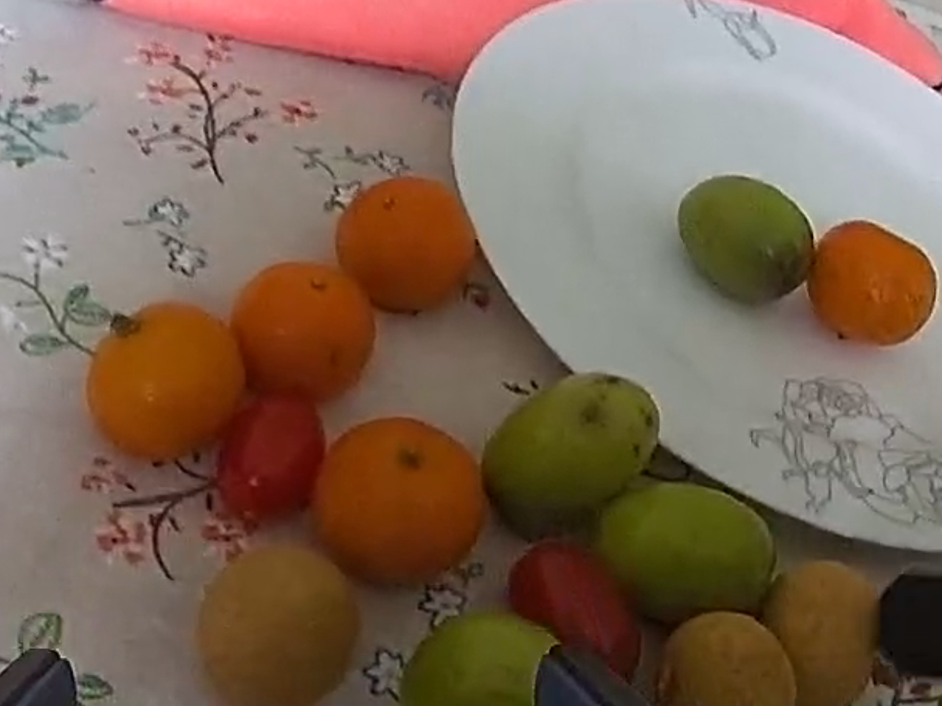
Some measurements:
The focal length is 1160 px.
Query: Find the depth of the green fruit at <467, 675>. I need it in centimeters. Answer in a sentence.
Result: It's roughly 18.9 centimetres from the lens.
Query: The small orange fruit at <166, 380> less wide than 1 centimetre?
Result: nope
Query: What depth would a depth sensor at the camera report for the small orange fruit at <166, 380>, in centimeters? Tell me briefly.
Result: Close to 22.0 centimetres.
